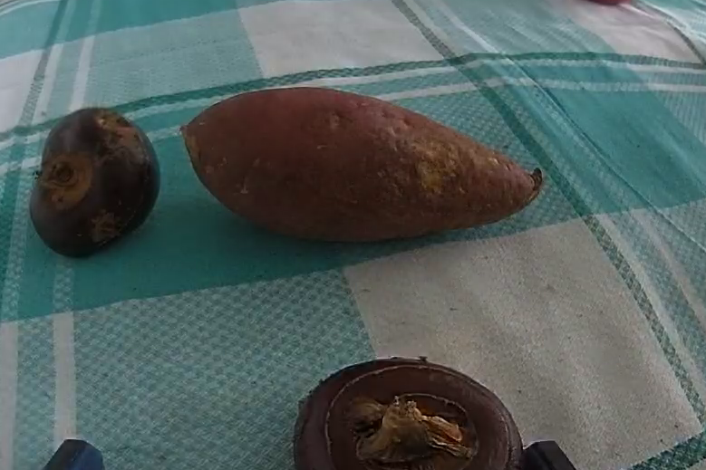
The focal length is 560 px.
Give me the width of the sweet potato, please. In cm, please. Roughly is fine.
Roughly 4 cm.
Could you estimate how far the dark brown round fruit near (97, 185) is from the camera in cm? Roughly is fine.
Roughly 14 cm from the viewpoint.
